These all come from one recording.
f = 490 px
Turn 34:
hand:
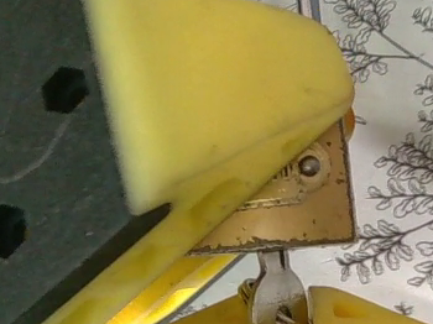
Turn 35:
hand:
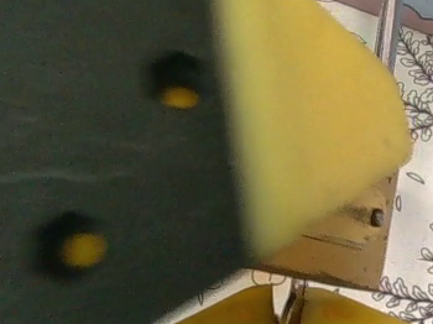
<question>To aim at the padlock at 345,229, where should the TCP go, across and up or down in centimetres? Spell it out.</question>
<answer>right: one centimetre and up: three centimetres</answer>
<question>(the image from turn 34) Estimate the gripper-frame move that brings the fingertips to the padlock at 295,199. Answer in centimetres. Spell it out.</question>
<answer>right: zero centimetres, up: three centimetres and back: one centimetre</answer>
